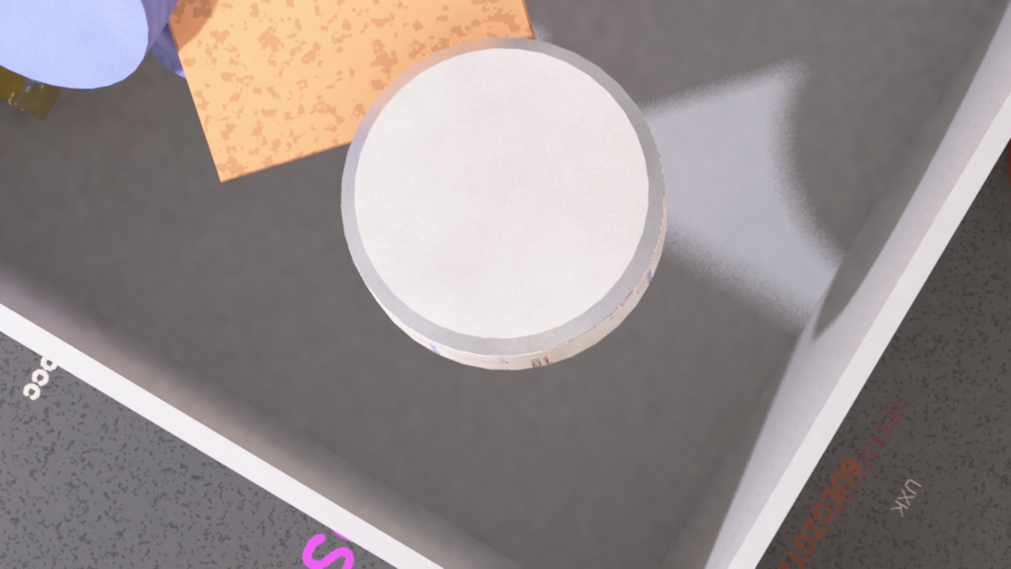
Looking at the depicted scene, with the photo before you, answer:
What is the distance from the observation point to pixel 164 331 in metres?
1.116

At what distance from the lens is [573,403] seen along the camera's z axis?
1.115m

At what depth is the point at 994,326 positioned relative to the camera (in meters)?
1.119

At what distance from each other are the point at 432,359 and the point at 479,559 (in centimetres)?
11.1

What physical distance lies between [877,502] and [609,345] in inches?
3.83

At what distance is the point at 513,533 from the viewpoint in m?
1.115

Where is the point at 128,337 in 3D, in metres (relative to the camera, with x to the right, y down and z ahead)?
(-0.114, 0.016, 1.079)

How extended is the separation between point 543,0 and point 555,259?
0.207 m

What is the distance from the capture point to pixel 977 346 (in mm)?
1119

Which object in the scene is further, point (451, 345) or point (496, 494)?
point (496, 494)

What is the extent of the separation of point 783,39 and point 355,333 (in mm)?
162

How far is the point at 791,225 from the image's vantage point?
3.663 feet

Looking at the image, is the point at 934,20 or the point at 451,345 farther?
the point at 934,20

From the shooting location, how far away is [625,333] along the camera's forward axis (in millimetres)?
1116

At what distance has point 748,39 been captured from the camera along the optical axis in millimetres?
1118

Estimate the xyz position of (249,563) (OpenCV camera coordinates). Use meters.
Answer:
(-0.080, 0.087, 1.117)
